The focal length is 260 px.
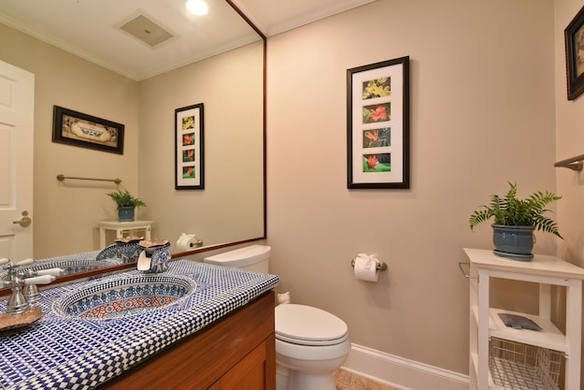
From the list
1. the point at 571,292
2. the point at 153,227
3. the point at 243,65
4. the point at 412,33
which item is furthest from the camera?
the point at 243,65

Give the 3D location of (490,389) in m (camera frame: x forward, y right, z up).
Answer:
(1.05, 0.80, -0.78)

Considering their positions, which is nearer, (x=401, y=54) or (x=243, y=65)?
(x=401, y=54)

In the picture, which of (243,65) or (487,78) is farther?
(243,65)

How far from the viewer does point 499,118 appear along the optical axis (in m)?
1.37

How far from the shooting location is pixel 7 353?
52 cm

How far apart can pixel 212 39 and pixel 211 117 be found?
50cm

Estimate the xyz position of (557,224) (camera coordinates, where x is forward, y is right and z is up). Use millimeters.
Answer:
(1264, 1281, -145)

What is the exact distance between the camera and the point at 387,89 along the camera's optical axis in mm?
1587

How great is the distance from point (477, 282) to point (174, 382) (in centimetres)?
126

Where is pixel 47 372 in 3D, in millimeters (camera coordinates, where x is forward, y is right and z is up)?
(455, -429, -311)

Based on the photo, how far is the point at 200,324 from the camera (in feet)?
2.23

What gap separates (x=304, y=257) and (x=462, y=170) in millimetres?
1122

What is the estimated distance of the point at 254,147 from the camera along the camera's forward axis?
1985mm

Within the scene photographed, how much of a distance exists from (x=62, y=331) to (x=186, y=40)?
4.98 feet

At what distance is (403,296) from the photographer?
1.58 m

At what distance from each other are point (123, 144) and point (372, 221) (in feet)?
4.63

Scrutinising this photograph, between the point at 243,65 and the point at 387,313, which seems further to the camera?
the point at 243,65

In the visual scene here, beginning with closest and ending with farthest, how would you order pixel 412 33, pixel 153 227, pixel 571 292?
pixel 571 292 → pixel 153 227 → pixel 412 33

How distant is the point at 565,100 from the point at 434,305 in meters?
1.18

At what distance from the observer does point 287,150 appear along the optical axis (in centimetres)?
194

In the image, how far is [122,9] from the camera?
3.98 ft

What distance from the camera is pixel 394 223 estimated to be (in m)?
1.59
